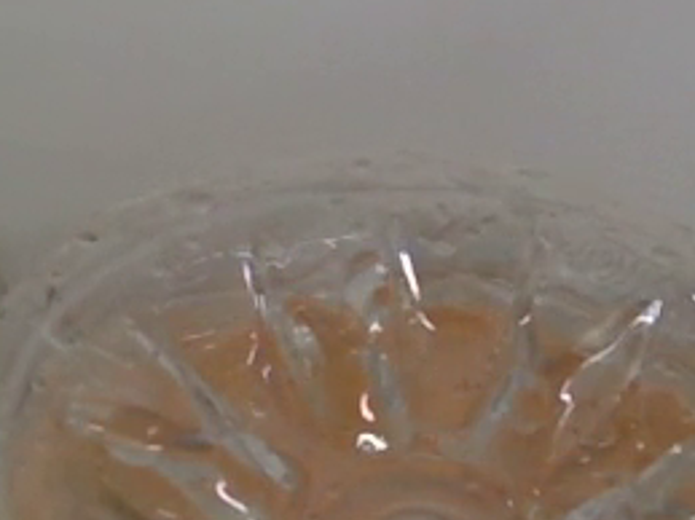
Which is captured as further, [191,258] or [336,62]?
[336,62]

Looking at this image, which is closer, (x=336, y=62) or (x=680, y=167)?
(x=336, y=62)

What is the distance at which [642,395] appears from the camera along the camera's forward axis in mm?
79

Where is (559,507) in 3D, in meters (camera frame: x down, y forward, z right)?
(0.017, 0.075, 0.015)

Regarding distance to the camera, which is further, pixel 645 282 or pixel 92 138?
pixel 92 138

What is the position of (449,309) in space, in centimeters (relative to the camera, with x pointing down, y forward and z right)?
(0.4, 8.6, 0.8)

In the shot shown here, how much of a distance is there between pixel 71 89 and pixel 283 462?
1.369 feet

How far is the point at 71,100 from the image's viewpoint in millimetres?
470

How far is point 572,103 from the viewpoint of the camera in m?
0.513

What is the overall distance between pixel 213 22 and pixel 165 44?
0.024 metres

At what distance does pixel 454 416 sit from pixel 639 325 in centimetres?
1.7

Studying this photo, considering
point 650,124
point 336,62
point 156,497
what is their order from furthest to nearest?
point 650,124, point 336,62, point 156,497

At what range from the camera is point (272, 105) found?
48.8cm

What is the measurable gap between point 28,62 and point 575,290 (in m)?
0.409

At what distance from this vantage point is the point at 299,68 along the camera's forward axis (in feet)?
1.559

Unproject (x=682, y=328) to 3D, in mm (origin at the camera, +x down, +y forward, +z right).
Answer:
(5, 83, 27)

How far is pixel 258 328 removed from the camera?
83 millimetres

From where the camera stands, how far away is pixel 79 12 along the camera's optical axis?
43.9 centimetres

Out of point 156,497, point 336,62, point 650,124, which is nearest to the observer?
point 156,497

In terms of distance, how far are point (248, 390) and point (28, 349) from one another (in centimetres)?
1.6

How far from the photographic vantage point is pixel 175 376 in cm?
7.9

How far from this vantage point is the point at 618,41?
491mm
